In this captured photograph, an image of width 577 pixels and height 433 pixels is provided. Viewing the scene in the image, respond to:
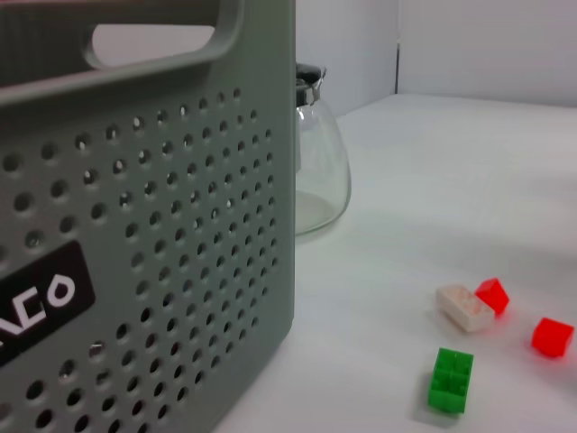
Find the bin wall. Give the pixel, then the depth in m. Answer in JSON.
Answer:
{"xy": [145, 226], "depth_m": 0.173}

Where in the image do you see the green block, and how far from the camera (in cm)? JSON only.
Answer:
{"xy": [451, 380], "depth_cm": 24.9}

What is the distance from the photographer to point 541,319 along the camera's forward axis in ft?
0.93

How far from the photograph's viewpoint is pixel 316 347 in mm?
291

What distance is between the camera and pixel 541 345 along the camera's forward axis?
10.86 inches

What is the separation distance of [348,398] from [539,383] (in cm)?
9.0

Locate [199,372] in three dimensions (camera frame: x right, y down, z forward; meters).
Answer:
(-0.032, 0.059, 0.215)

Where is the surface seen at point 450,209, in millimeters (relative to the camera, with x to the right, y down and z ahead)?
(138, -8, 453)

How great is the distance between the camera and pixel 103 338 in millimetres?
166

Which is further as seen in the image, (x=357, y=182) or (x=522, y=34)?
(x=522, y=34)

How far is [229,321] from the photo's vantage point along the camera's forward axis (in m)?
0.23

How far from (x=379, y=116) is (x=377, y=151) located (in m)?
0.16

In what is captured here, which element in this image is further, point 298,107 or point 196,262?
point 298,107

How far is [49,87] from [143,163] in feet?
0.14

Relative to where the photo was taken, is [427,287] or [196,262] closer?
[196,262]

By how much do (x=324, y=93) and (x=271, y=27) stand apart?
1.713 ft

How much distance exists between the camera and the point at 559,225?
1.370ft

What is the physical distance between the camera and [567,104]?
0.78 meters

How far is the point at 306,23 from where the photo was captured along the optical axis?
664 mm
